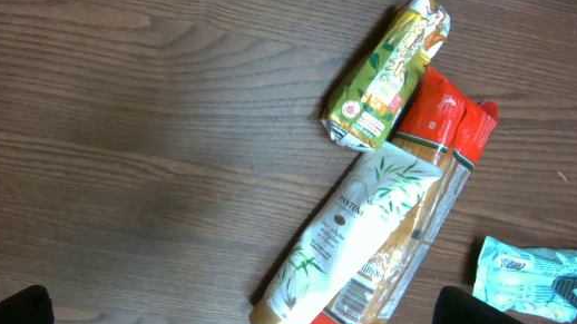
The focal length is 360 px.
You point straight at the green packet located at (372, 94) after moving one hundred thirteen millimetres right and four millimetres up.
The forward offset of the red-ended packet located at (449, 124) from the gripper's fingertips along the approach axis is two hundred twenty-six millimetres.
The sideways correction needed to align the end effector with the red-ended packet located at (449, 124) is one hundred eighty-two millimetres right.
